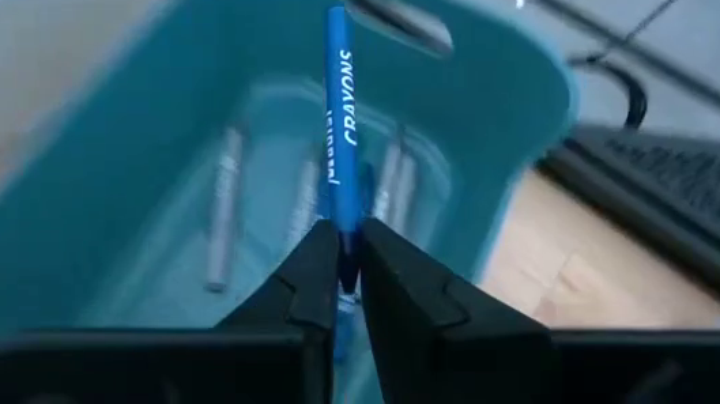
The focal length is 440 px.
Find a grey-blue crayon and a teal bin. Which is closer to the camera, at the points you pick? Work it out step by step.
Grey-blue crayon: pixel (226, 193), depth ~ 20.5 cm
Teal bin: pixel (75, 255), depth ~ 16.0 cm
Comparison: 16.0 < 20.5
Answer: teal bin
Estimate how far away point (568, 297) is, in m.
0.197
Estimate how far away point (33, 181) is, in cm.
13.1
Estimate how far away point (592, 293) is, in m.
0.198
